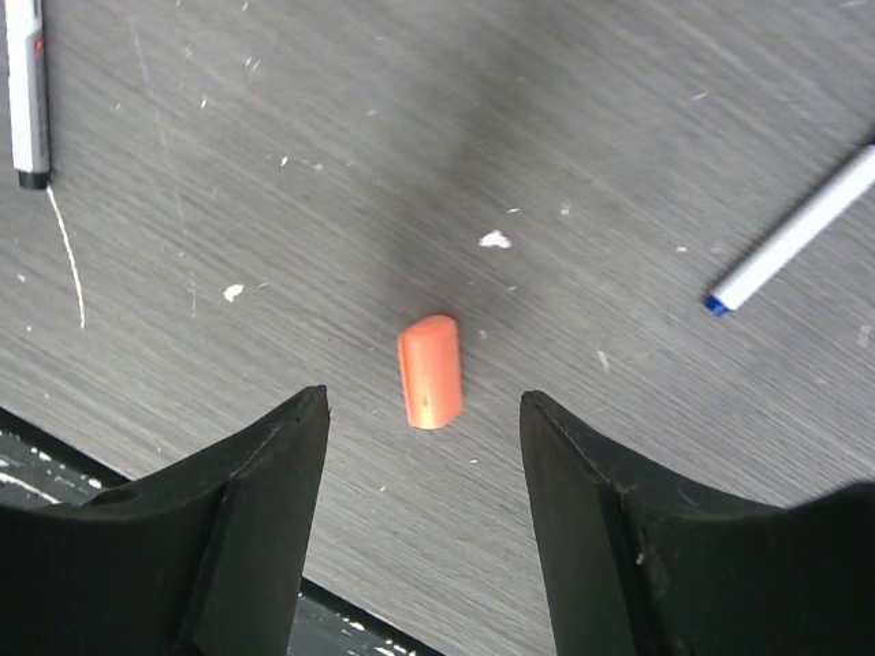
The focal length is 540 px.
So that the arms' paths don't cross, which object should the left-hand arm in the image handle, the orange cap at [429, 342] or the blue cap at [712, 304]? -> the orange cap
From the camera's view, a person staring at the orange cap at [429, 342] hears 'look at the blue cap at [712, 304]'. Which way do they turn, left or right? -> right
